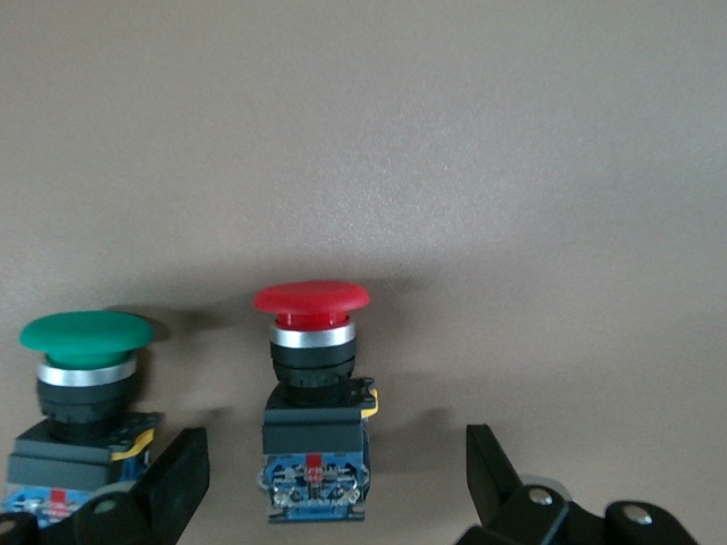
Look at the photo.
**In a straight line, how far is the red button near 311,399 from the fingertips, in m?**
0.020 metres

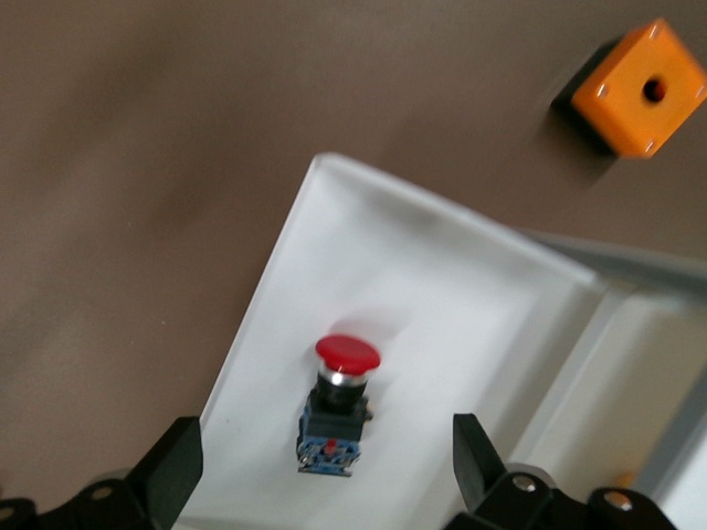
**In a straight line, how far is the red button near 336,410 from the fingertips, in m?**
0.089 metres

